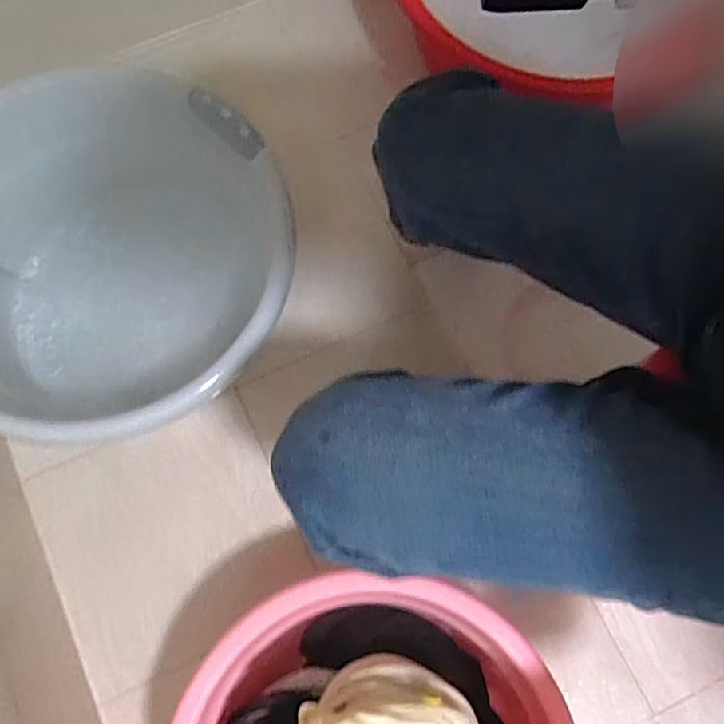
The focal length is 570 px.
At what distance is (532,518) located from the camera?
332 mm

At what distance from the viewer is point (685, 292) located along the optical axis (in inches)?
18.28

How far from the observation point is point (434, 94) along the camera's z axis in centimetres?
48.8

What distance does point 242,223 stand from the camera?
0.796 m

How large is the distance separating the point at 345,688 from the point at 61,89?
0.755 metres

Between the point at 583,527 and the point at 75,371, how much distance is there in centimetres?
69.6

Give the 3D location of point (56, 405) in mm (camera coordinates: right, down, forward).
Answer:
(-368, 56, 694)

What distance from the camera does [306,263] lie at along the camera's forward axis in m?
0.821

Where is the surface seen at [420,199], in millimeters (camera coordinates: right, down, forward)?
(48, -131, 485)

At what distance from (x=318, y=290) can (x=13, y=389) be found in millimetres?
402

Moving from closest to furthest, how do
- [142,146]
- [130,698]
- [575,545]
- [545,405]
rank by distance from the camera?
[575,545]
[545,405]
[130,698]
[142,146]

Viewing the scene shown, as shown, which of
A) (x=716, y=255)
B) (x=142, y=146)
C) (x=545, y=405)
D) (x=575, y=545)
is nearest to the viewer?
(x=575, y=545)

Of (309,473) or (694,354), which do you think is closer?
(309,473)

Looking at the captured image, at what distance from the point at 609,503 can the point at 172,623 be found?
1.906 feet

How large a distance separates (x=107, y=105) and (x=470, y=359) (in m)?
0.603

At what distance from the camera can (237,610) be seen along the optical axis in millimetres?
715

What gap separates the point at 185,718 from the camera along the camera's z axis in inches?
20.36

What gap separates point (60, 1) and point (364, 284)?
1.980 ft

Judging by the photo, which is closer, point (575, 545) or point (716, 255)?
point (575, 545)

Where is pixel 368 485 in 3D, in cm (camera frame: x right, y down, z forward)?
(0.4, 7.4, 33.5)

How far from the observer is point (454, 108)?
48.3 cm

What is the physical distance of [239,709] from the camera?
57.5cm

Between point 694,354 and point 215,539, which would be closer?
point 694,354
